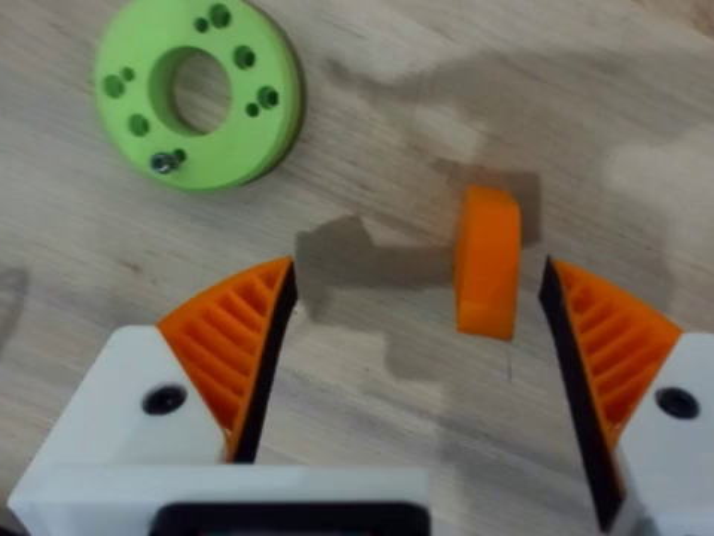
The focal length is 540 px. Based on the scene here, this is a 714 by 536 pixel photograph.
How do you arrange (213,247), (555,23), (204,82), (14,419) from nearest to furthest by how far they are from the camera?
(555,23) < (204,82) < (213,247) < (14,419)

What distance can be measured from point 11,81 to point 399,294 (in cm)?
21.4

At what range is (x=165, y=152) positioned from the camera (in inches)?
9.94

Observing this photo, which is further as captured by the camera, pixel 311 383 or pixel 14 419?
pixel 14 419

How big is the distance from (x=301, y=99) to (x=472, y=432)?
0.641 ft

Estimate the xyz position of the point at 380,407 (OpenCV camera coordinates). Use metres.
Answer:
(0.013, 0.076, 0.299)

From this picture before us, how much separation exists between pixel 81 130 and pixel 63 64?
31 mm

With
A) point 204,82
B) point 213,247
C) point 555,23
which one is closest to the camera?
point 555,23

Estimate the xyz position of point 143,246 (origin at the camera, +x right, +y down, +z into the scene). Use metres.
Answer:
(-0.109, -0.011, 0.292)

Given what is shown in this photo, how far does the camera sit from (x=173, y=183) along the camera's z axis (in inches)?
10.18

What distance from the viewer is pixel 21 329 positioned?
31.5 centimetres

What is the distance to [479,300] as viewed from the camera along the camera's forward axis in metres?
0.18

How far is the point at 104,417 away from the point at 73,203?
18.5cm

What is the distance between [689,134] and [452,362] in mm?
160

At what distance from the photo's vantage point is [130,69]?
9.78 inches

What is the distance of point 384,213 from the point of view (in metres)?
0.27

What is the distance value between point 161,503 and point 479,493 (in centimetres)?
24.0

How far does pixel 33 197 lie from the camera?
0.29 metres

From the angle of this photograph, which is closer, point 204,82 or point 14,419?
point 204,82

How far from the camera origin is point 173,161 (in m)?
0.25

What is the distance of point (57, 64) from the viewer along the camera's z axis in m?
0.27

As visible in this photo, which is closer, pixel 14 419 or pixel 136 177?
pixel 136 177

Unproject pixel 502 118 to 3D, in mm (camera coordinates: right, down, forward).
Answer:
(68, -71, 250)
